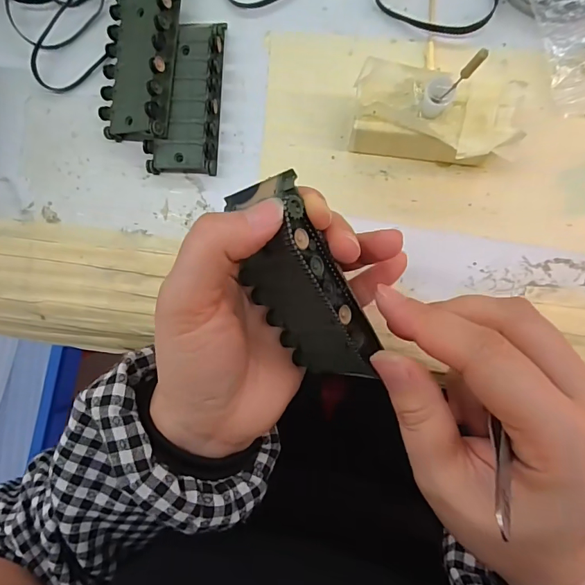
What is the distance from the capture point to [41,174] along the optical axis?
0.279m

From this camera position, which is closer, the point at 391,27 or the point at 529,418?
the point at 529,418

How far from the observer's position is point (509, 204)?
0.829ft

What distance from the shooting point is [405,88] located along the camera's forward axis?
9.00 inches

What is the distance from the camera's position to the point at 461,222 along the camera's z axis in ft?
0.832

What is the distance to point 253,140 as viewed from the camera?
0.879 feet

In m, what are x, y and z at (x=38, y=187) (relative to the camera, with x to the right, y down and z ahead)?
(-0.170, -0.069, 0.279)

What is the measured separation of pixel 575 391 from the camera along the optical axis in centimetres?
14.7

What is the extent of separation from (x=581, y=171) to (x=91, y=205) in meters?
0.296

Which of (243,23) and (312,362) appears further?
(243,23)

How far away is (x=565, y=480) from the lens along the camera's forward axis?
0.453 ft

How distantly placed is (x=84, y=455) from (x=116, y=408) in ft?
0.139

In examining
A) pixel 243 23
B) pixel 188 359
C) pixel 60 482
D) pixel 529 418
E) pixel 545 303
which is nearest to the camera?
pixel 529 418

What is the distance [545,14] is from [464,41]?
42 millimetres

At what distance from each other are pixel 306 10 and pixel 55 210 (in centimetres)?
20.6

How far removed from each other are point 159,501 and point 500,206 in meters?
0.236

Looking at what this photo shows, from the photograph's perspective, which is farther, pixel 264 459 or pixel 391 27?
pixel 391 27

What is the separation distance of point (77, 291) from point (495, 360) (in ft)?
0.773

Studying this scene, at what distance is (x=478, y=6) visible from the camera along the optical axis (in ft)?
0.852

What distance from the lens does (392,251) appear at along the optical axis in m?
0.176

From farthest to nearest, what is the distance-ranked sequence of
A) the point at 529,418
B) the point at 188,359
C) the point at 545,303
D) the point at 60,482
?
the point at 545,303, the point at 60,482, the point at 188,359, the point at 529,418

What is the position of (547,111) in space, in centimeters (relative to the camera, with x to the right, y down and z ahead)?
(14.5, -10.3, 25.3)

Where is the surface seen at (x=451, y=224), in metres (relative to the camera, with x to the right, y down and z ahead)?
(0.092, -0.039, 0.254)
